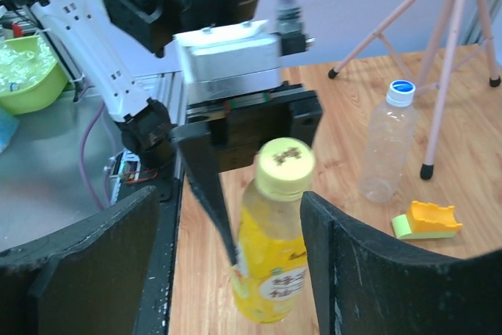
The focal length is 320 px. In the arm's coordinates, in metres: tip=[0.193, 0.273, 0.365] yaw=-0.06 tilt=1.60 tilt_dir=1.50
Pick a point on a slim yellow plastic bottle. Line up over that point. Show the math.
Slim yellow plastic bottle: pixel (267, 272)
Where the gripper would land: (249, 289)
Error right in the picture ~ 0.015 m
Error up in the picture ~ -0.003 m
Picture right, in the arm's axes = (cos(yaw), sin(yaw)) = (cos(-0.06), sin(-0.06)) = (0.998, -0.060)
Picture up, in the arm's axes = (-sin(yaw), cos(yaw)) = (0.060, 0.998)
Move = error right * picture right + error up * picture up = 0.015 * (0.998, -0.060) + (-0.003) * (0.060, 0.998) = (0.015, -0.004) m
Target = tip + move = (0.193, 0.273) + (0.015, -0.004) = (0.208, 0.269) m
Distance to move = sqrt(0.015**2 + (-0.004)**2) = 0.016 m
Lined up already (within 0.02 m)? 0.016 < 0.02, so yes
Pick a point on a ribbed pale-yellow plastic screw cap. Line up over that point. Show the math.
Ribbed pale-yellow plastic screw cap: pixel (285, 166)
Where the gripper would land: (249, 289)
Error right in the picture ~ 0.029 m
Error up in the picture ~ 0.018 m
Picture right, in the arm's axes = (cos(yaw), sin(yaw)) = (cos(-0.06), sin(-0.06)) = (0.998, -0.060)
Picture up, in the arm's axes = (-sin(yaw), cos(yaw)) = (0.060, 0.998)
Move = error right * picture right + error up * picture up = 0.029 * (0.998, -0.060) + 0.018 * (0.060, 0.998) = (0.030, 0.016) m
Target = tip + move = (0.193, 0.273) + (0.030, 0.016) = (0.223, 0.289) m
Distance to move = sqrt(0.030**2 + 0.016**2) = 0.034 m
Lined up already (within 0.02 m)? 0.034 >= 0.02, so no
